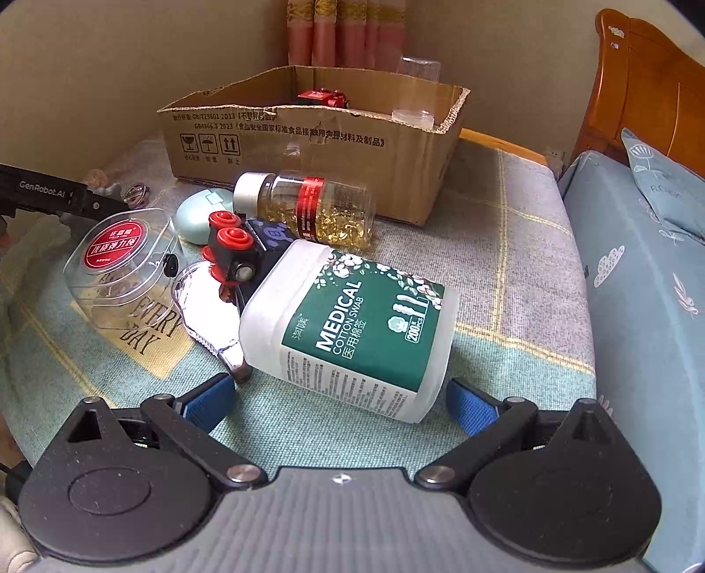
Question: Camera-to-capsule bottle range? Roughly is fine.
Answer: The depth is 193 millimeters.

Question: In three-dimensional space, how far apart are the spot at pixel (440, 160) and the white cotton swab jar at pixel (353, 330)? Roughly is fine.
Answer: It's about 149 millimeters.

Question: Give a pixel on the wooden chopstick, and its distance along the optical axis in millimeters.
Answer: I'd need a view that shows the wooden chopstick, and this one doesn't.

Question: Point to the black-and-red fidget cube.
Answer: (233, 251)

